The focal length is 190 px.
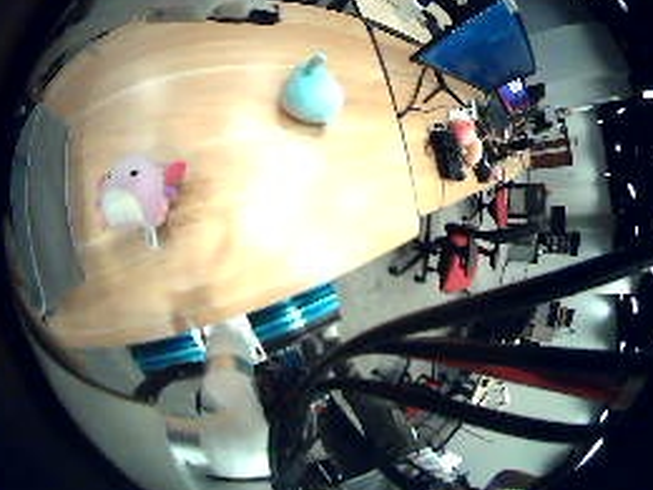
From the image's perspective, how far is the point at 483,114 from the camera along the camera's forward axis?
0.70 m

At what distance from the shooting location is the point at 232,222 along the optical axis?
0.32 meters

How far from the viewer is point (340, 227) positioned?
16.07 inches

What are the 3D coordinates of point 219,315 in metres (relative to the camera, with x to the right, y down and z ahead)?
(-0.202, 0.141, 0.332)

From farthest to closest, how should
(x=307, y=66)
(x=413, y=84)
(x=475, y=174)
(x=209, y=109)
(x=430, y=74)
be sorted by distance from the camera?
1. (x=475, y=174)
2. (x=430, y=74)
3. (x=413, y=84)
4. (x=209, y=109)
5. (x=307, y=66)

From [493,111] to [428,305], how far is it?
5.992 feet

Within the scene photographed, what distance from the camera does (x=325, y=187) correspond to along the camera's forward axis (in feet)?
1.24

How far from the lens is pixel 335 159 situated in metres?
0.38

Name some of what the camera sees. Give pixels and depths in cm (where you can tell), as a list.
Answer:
- wooden table [227, 239]: 31.8 cm
- teal toy [310, 91]: 24.7 cm
- blue board [478, 38]

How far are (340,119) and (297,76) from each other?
0.485ft

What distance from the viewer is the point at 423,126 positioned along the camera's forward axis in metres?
0.54

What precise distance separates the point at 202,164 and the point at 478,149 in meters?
0.98

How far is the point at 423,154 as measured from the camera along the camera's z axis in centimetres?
55.4

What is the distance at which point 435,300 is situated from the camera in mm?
1861

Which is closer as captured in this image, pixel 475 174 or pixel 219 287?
pixel 219 287

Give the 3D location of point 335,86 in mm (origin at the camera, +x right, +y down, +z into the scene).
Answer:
(11, -275, 255)

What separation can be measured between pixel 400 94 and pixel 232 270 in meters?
0.72

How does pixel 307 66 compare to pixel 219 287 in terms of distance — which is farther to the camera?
pixel 219 287
